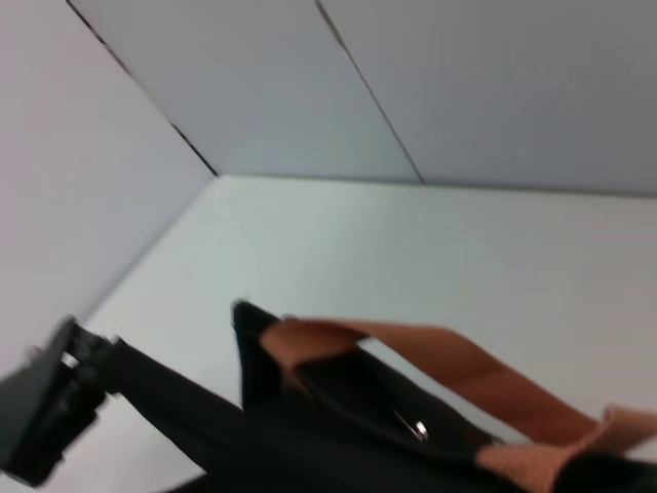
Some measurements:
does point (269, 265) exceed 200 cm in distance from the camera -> no
